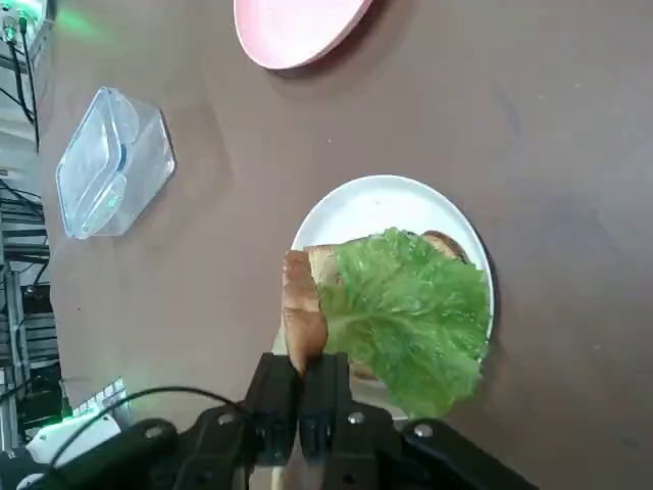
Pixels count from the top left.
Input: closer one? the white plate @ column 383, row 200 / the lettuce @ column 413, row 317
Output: lettuce
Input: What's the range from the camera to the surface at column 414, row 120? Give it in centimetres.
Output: 31.2
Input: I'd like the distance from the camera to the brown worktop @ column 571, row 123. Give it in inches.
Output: 9.6
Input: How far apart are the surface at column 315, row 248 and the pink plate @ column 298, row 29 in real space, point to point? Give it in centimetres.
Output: 22.4
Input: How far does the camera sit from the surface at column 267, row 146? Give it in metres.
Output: 0.420
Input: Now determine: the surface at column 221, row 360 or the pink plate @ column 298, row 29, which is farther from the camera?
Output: surface at column 221, row 360
